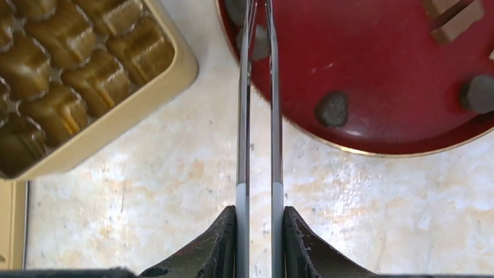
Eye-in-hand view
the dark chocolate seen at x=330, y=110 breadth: 0.028 m.
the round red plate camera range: 0.268 m.
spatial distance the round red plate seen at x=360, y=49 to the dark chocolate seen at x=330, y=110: 0.063 m.
